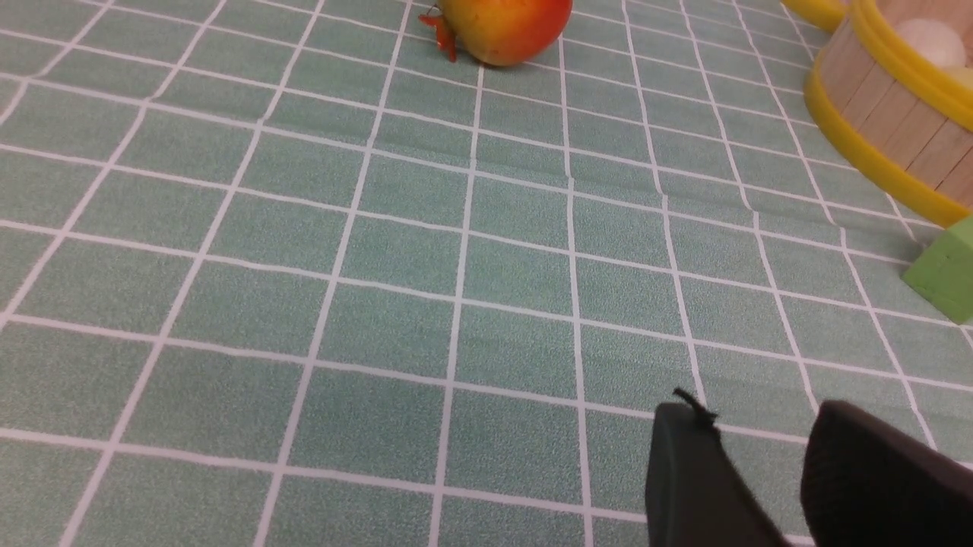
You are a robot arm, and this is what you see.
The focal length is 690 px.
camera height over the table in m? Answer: 0.204 m
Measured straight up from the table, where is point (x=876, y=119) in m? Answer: 0.029 m
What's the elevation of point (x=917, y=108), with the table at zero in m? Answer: 0.048 m
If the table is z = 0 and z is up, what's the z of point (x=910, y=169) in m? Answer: 0.019 m
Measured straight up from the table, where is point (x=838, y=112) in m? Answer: 0.016 m
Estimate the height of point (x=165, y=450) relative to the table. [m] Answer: 0.000 m
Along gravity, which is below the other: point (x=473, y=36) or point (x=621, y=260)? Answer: point (x=621, y=260)
